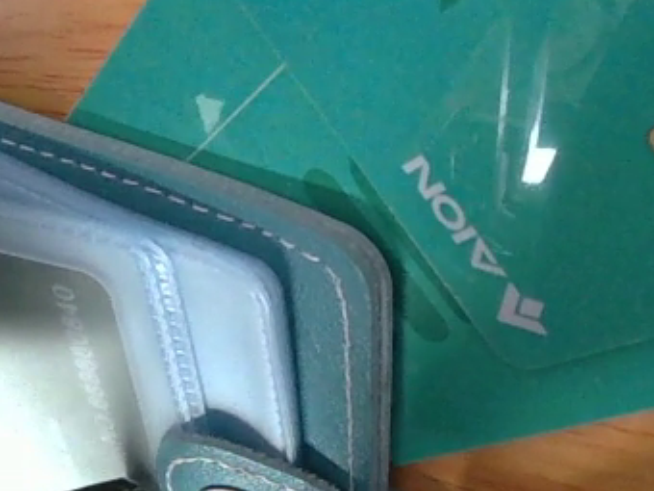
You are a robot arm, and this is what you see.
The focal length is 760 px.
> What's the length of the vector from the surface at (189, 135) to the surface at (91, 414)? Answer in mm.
Estimated: 42 mm.
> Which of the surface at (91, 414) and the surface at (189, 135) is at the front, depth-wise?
The surface at (189, 135), by the look of it.
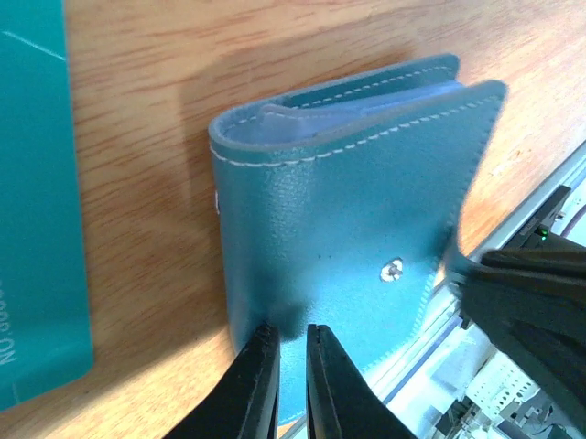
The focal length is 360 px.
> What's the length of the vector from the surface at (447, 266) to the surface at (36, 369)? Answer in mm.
Estimated: 107 mm.
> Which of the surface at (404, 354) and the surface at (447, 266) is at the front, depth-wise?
The surface at (447, 266), by the look of it.
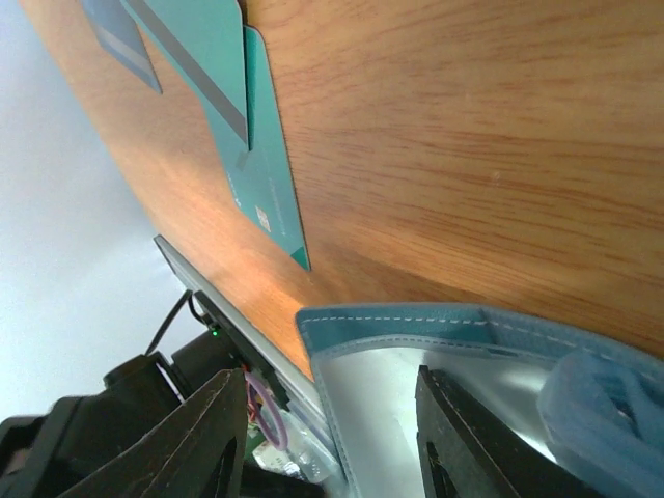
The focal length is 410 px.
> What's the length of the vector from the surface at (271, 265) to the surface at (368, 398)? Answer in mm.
Estimated: 86 mm.
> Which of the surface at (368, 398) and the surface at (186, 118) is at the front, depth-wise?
The surface at (368, 398), by the look of it.
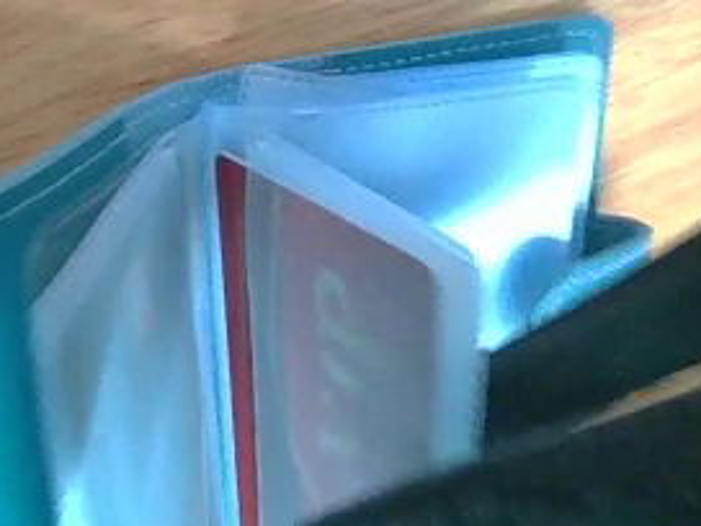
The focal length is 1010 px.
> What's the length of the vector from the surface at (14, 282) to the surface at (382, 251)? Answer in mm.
Estimated: 41 mm.
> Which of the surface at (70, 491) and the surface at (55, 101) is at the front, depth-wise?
The surface at (70, 491), by the look of it.
